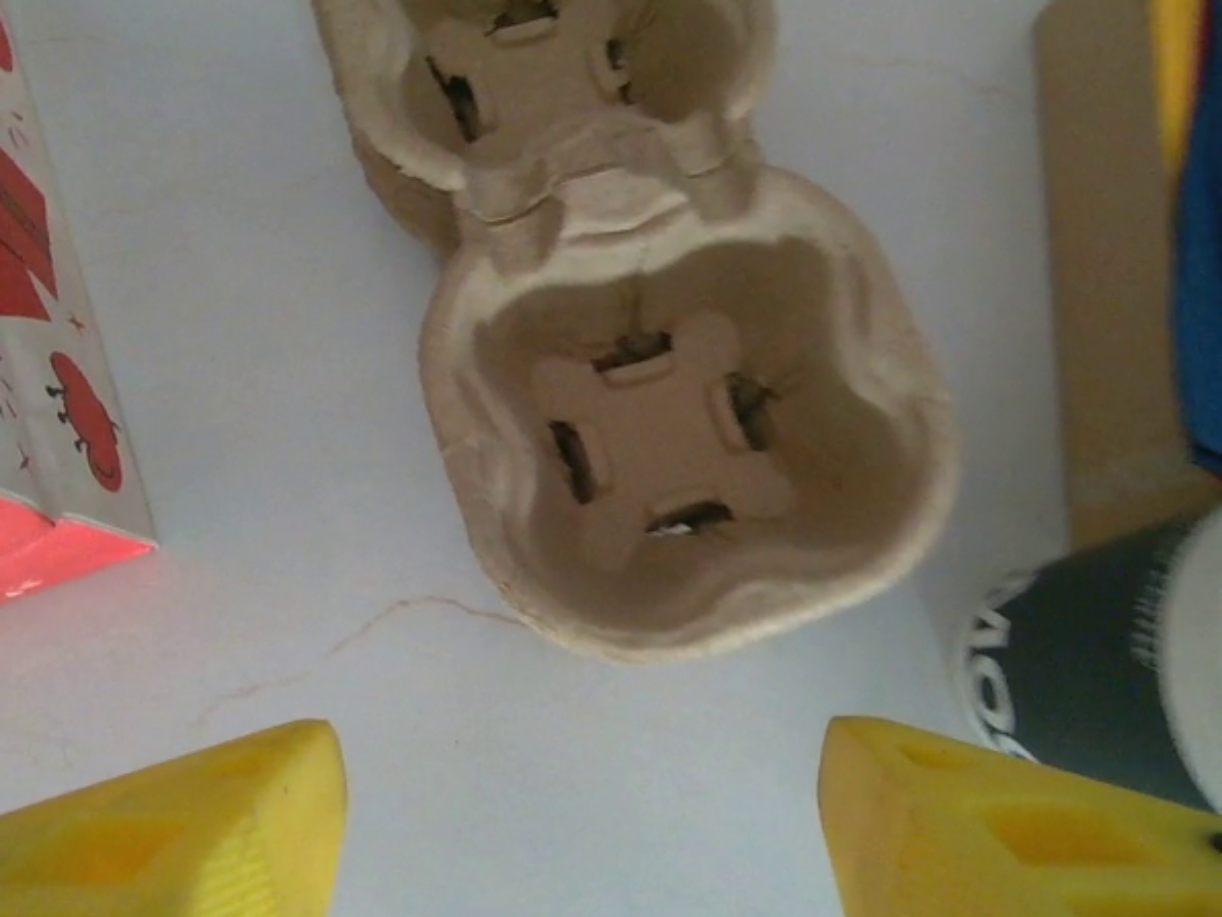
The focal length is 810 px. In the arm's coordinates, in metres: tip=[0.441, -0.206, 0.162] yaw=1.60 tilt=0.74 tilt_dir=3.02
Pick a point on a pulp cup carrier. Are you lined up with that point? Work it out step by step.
Pulp cup carrier: pixel (677, 409)
Where the gripper would land if it went straight down: (514, 721)
Error right in the image ≈ 0.038 m
Error up in the image ≈ 0.078 m
Image right, in the arm's axes = (cos(yaw), sin(yaw)) = (cos(1.60), sin(1.60)) = (-0.029, 1.000)
Image up, in the arm's axes = (-sin(yaw), cos(yaw)) = (-1.000, -0.029)
Move = error right × image right + error up × image up = 0.038 × (-0.029, 1.000) + 0.078 × (-1.000, -0.029) = (-0.079, 0.036) m
Target = tip + move = (0.441, -0.206) + (-0.079, 0.036) = (0.362, -0.170) m
Distance to move = √((-0.079)² + 0.036²) = 0.087 m
Lined up (within 0.02 m)? 0.087 ≥ 0.02, so no
